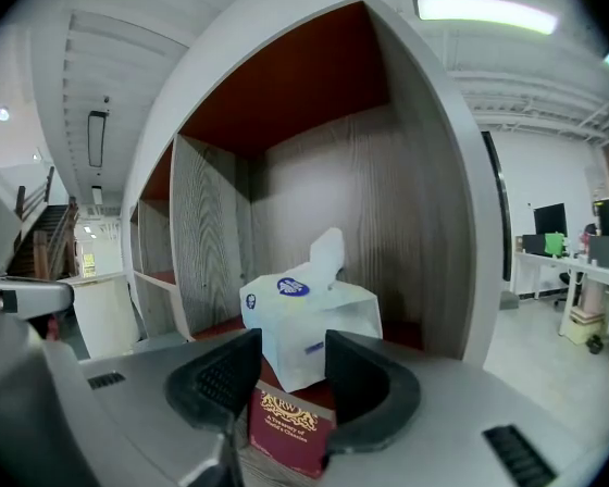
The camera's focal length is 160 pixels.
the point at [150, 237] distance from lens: 33.4 centimeters
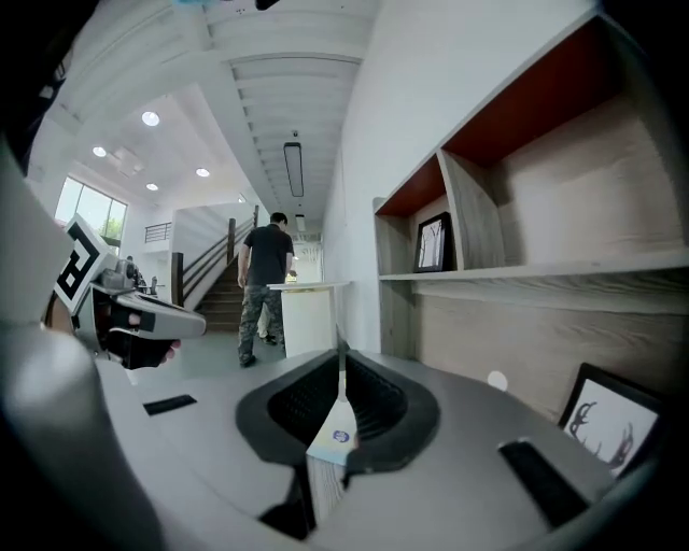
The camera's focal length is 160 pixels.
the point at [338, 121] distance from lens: 147.5 centimeters
